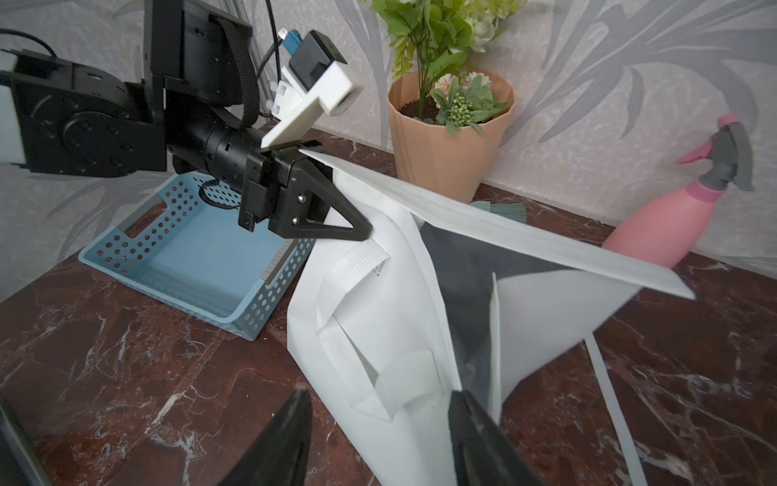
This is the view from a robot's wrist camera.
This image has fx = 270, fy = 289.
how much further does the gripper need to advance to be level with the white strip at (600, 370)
7.4 inches
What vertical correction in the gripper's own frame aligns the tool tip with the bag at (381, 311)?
2.6 inches down
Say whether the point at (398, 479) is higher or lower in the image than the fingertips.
lower
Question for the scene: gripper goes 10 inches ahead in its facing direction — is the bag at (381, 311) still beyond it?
no
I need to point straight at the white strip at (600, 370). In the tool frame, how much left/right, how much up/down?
11.2 inches to the right and 8.1 inches down
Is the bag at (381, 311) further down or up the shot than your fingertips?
up
